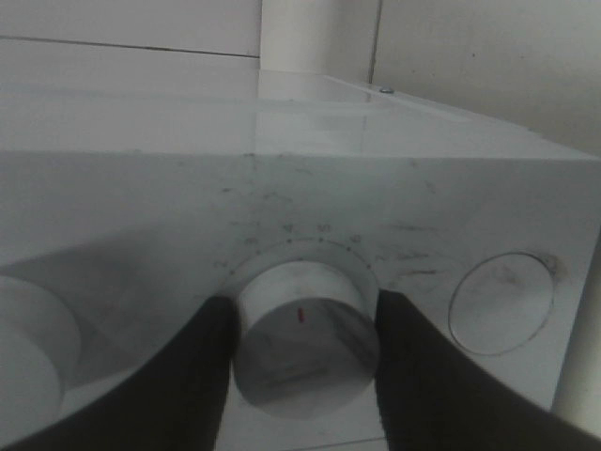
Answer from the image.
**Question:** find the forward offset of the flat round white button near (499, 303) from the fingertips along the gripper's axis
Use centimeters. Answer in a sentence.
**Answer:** The along-axis distance from the fingertips to the flat round white button near (499, 303) works out to 2.0 centimeters.

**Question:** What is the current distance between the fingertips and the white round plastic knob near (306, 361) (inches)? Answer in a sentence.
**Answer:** From the end effector fingertips to the white round plastic knob near (306, 361) it is 0.4 inches.

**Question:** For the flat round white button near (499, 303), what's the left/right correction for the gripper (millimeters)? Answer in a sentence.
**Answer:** The lateral shift required before the jaws line up with the flat round white button near (499, 303) is 60 millimeters right.

